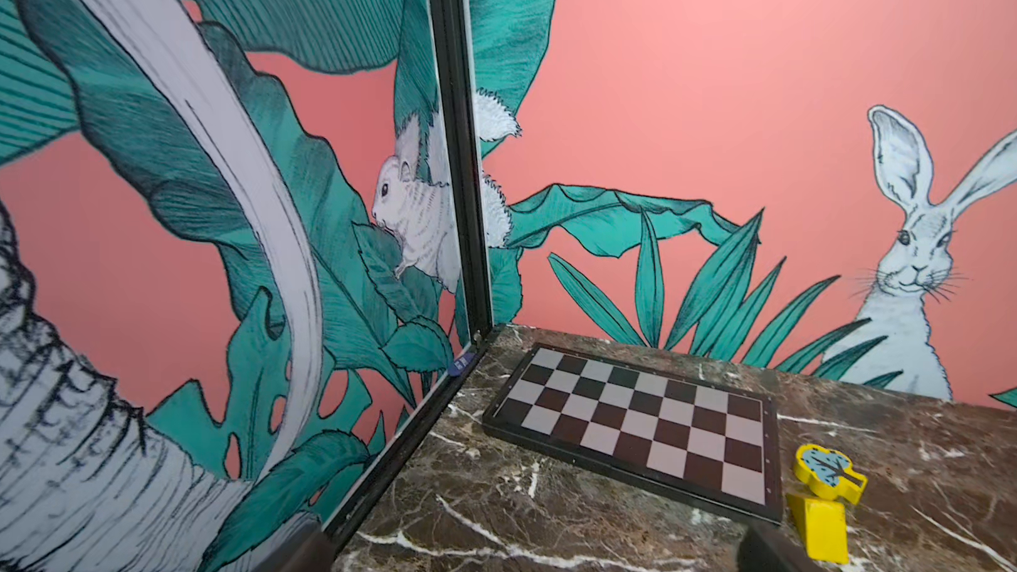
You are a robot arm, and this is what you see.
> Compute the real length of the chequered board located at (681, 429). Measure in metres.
Roughly 0.267 metres
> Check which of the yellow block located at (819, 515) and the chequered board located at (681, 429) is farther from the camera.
The chequered board
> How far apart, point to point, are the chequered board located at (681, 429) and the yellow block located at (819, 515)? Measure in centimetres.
Roughly 12.4 centimetres
